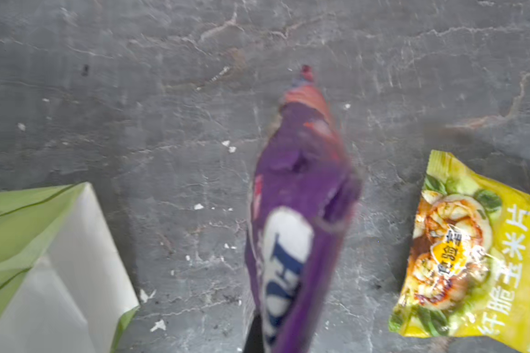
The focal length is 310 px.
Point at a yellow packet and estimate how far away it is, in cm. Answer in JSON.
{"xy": [494, 243], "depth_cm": 21.3}
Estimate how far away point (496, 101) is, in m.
0.282
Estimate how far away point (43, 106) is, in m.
0.249
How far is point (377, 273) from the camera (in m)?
0.257
